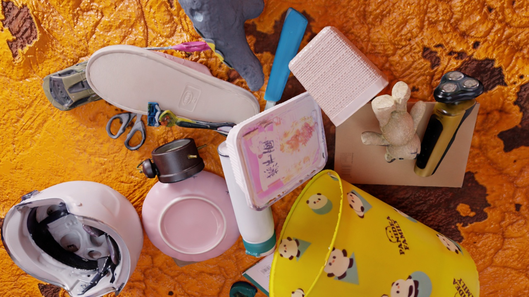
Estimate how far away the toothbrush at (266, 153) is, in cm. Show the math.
Opposite edges: (227, 153), (318, 153)
Actual span across the view ≈ 15.8 cm
Span in pixels = 318 − 227 = 91 px
Focal length ≈ 380 px
Distance from the camera = focal length × actual span / span in pixels = 380 × 15.8 / 91 = 66.0 cm
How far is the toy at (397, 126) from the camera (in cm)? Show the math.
Opposite edges: (399, 81), (399, 159)
Actual span across the view ≈ 11.1 cm
Span in pixels = 159 − 81 = 78 px
Distance from the camera = focal length × actual span / span in pixels = 380 × 11.1 / 78 = 54.1 cm
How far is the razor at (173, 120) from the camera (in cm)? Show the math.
Opposite edges: (147, 113), (235, 124)
Actual span across the view ≈ 13.9 cm
Span in pixels = √((235 − 147)² + (124 − 113)²) = 89 px
Distance from the camera = focal length × actual span / span in pixels = 380 × 13.9 / 89 = 59.3 cm
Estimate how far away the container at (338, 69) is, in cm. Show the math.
Opposite edges: (309, 41), (364, 104)
Actual span across the view ≈ 11.8 cm
Span in pixels = √((364 − 309)² + (104 − 41)²) = 84 px
Distance from the camera = focal length × actual span / span in pixels = 380 × 11.8 / 84 = 53.4 cm
